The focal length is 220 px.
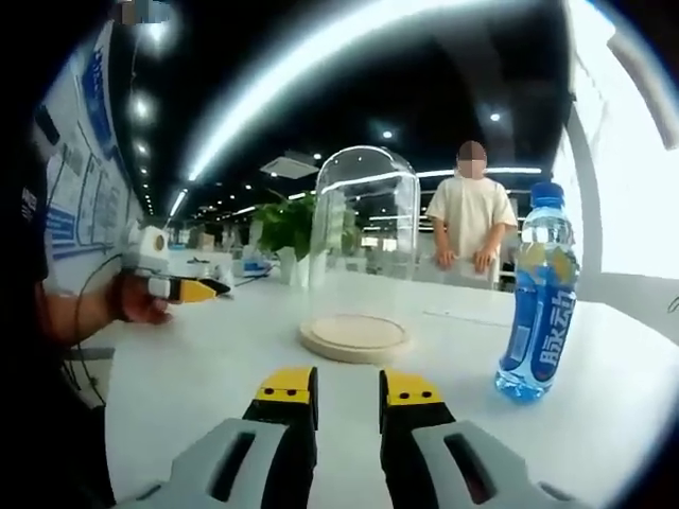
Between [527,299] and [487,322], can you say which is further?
[487,322]

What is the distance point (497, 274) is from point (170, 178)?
6068 mm

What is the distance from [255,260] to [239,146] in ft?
11.728

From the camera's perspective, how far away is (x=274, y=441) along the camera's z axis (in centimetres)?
4.7

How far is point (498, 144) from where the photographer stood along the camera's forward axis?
104.97 inches

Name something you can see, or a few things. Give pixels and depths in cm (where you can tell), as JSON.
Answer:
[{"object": "person", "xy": [469, 217], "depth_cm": 117.3}, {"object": "glass dome", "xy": [367, 239]}]

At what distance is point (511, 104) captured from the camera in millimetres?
1746

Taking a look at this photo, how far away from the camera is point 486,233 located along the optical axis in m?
1.127

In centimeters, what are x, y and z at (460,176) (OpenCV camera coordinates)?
(71.5, -54.4, 123.9)

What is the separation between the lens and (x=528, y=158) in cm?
267.9

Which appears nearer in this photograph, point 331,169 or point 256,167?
point 331,169

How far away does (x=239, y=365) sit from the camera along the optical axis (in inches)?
7.78

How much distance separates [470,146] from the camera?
3.856 feet

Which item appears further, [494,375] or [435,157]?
[435,157]

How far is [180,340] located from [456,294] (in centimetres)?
84.3

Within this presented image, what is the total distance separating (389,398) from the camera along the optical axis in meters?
0.076

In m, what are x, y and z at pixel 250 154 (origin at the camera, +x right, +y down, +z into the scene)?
(-1.852, -2.008, 3.566)

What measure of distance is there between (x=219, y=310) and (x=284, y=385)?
0.375m
